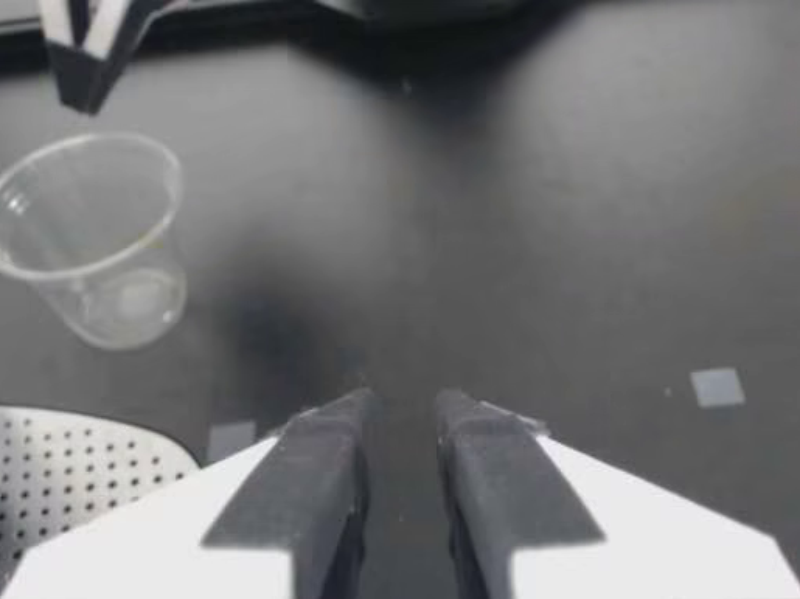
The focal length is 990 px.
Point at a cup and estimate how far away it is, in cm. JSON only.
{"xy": [73, 221], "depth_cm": 47.7}
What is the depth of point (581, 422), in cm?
42.2
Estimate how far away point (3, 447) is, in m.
0.406
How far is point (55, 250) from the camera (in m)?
0.472
